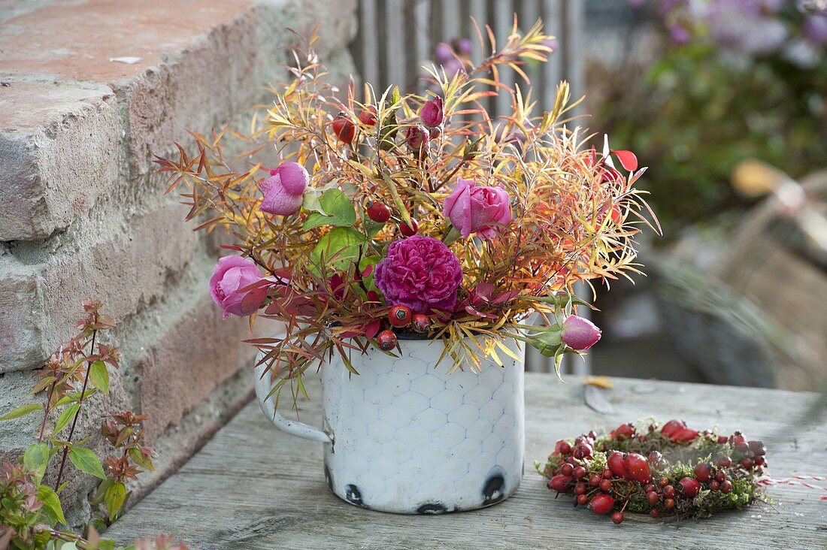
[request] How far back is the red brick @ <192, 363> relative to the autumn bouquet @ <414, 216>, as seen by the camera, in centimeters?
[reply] 12.6 cm
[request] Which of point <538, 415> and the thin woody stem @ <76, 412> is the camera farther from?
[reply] point <538, 415>
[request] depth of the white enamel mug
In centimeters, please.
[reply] 71.8 cm
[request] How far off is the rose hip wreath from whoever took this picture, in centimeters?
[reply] 73.0 cm
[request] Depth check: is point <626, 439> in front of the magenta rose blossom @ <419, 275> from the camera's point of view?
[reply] nope
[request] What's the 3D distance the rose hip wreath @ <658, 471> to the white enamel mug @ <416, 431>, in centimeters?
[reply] 13.9 cm
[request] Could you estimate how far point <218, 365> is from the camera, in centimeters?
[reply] 88.5 cm
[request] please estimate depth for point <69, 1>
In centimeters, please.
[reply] 89.9 cm
